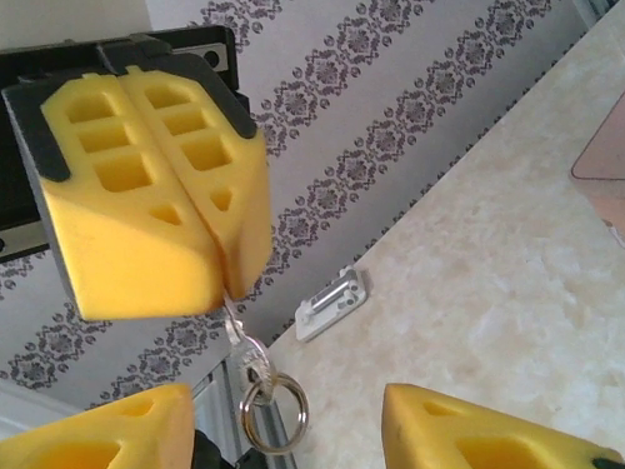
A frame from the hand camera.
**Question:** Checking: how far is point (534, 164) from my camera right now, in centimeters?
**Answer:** 57.0 centimeters

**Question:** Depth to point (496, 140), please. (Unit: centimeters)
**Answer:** 65.5 centimeters

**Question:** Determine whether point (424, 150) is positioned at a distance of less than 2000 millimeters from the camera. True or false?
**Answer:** true

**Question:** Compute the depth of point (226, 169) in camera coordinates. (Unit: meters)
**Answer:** 0.106 meters

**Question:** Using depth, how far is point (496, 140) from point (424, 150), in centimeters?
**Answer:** 11.5 centimeters

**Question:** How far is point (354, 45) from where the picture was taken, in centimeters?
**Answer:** 66.6 centimeters

